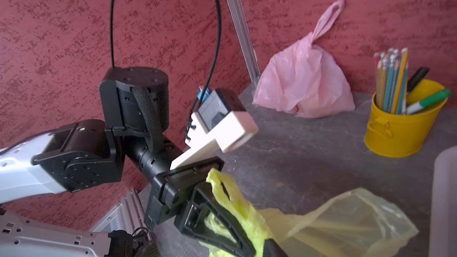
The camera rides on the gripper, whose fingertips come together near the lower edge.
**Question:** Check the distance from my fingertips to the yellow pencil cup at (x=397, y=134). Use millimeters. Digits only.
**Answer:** 439

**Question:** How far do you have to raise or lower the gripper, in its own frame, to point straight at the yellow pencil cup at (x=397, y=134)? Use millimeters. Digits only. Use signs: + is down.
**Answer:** 31

